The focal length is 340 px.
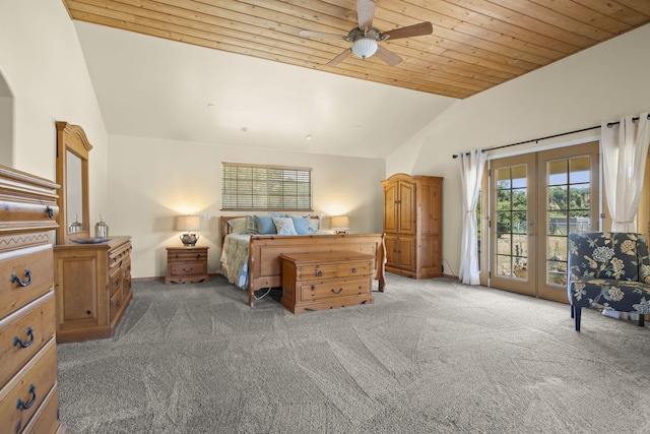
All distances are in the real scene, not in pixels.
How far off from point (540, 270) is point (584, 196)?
1080mm

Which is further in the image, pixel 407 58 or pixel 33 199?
pixel 407 58

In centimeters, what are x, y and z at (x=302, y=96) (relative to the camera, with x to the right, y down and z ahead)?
(-34, -182, 507)

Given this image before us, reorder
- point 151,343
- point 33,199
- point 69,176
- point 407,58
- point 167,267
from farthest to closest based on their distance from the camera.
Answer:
point 167,267, point 407,58, point 69,176, point 151,343, point 33,199

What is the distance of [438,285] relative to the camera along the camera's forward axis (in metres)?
5.29

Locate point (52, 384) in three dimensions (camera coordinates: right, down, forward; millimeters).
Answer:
(-1067, 656, 1321)

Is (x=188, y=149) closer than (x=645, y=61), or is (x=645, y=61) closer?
(x=645, y=61)

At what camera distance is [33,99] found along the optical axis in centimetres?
258

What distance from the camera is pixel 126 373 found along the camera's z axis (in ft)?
7.61

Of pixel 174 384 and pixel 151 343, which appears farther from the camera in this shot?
pixel 151 343

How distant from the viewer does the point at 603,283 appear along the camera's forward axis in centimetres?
312

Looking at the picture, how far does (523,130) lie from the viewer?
4.65 meters

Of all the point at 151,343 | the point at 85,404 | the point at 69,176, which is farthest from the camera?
the point at 69,176

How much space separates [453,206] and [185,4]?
477 cm

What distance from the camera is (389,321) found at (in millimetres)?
3447

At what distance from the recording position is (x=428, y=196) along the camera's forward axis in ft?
19.2

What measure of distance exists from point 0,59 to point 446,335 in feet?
12.6

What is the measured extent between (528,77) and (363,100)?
2.28 meters

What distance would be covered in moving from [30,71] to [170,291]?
317 centimetres

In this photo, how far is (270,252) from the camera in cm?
418

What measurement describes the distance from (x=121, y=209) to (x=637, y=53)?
708 centimetres

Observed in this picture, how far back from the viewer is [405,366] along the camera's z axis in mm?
2426

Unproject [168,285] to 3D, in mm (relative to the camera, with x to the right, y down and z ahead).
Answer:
(-2455, 1065, 5281)
